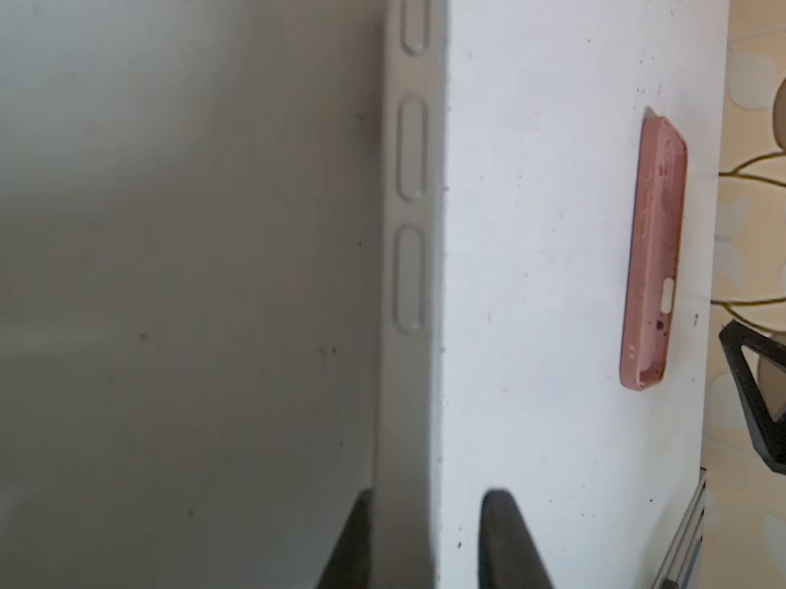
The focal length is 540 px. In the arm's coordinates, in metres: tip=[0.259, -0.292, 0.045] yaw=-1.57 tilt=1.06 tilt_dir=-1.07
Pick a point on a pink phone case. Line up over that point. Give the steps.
Pink phone case: pixel (663, 149)
Where the gripper would land: (302, 478)
Error right in the image ≈ 0.288 m
Error up in the image ≈ 0.081 m
Image right, in the arm's axes = (cos(yaw), sin(yaw)) = (cos(-1.57), sin(-1.57)) = (0.001, -1.000)
Image up, in the arm's axes = (-sin(yaw), cos(yaw)) = (1.000, 0.001)
Move = error right × image right + error up × image up = 0.288 × (0.001, -1.000) + 0.081 × (1.000, 0.001) = (0.081, -0.288) m
Goal = tip + move = (0.259, -0.292) + (0.081, -0.288) = (0.340, -0.580) m
Distance to move = √(0.081² + (-0.288)²) = 0.299 m
Lined up to begin with (within 0.02 m)? 0.299 ≥ 0.02, so no
